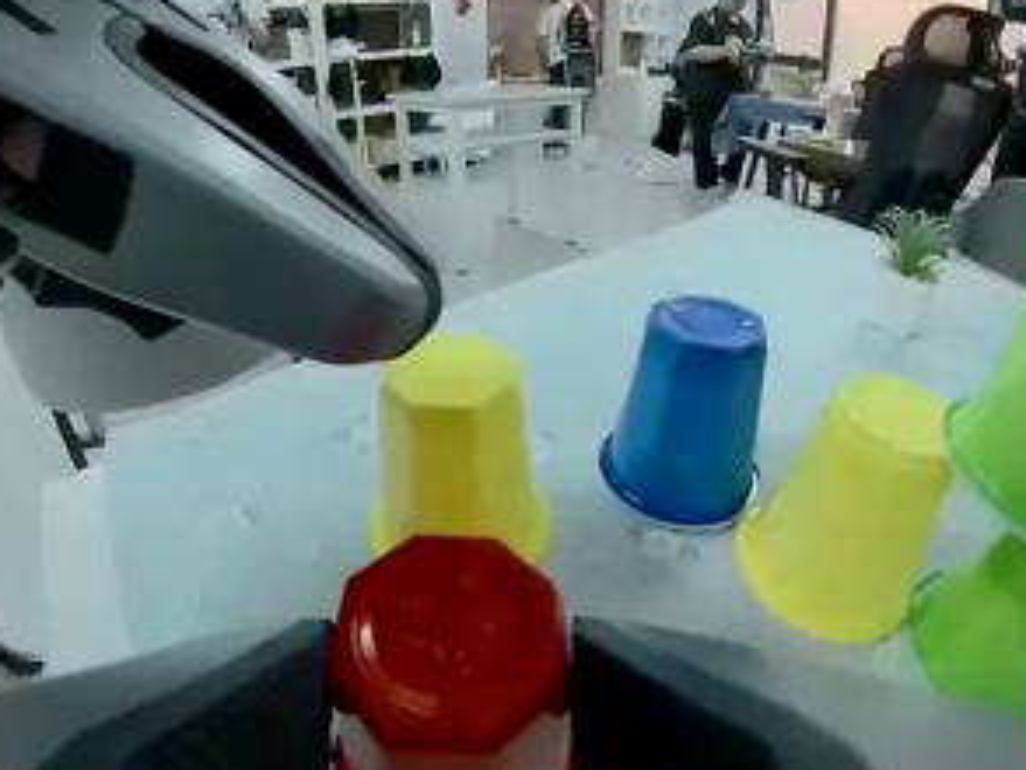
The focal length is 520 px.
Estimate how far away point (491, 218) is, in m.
3.17
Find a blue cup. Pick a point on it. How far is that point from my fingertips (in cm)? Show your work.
Where the fingertips would meet: at (419, 608), depth ≈ 10.7 cm
Blue cup: at (681, 449), depth ≈ 19.4 cm
Forward = object depth − fingertip depth = 19.4 − 10.7 = 8.7 cm
Right of the fingertips ≈ 9.6 cm
Down from the fingertips ≈ -1.9 cm
Total distance = √(forward² + right² + down²) = √(8.7² + 9.6² + (-1.9)²) = 13.1 cm
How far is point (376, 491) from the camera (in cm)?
23.6
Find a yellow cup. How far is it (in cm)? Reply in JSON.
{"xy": [838, 540], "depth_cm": 14.4}
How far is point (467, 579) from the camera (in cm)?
10.2
